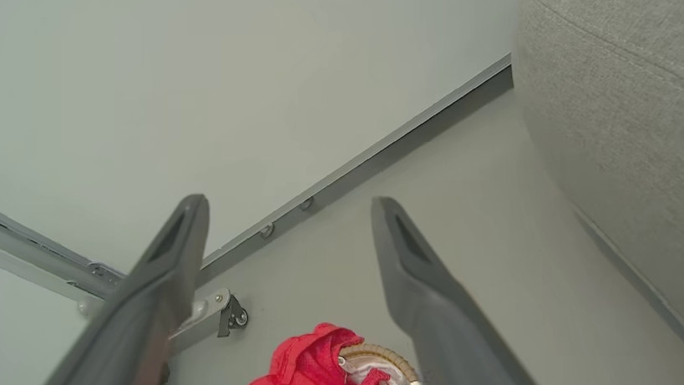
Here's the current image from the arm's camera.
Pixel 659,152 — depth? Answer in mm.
Maybe 244 mm.
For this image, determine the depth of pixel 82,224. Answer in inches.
Pixel 82,224 sits about 28.3 in away.
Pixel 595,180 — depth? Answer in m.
It's roughly 0.323 m from the lens.
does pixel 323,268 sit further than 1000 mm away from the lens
no
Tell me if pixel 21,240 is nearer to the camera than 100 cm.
yes
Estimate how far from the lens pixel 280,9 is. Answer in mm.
I'd estimate 544 mm.
